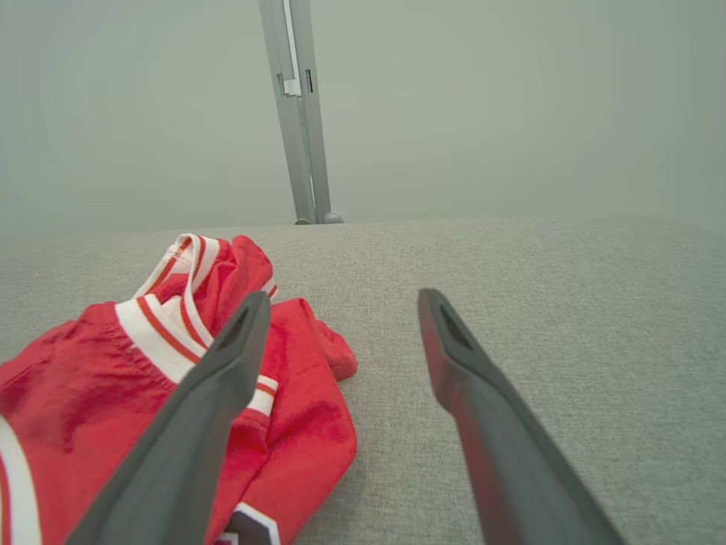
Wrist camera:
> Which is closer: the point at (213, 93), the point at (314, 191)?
The point at (213, 93)
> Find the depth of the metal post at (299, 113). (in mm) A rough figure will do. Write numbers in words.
Six hundred fifty-two millimetres
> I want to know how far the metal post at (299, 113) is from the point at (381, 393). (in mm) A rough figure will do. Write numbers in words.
Five hundred seventy-four millimetres
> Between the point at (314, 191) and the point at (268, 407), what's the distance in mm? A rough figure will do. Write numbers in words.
Six hundred twenty-one millimetres
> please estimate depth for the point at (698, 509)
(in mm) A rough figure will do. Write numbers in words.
One hundred sixty-five millimetres
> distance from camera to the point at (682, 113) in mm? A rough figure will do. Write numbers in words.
Six hundred twenty-one millimetres
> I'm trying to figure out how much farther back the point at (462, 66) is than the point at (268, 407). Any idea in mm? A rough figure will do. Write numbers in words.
Four hundred forty millimetres
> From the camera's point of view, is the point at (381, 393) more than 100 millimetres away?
Yes
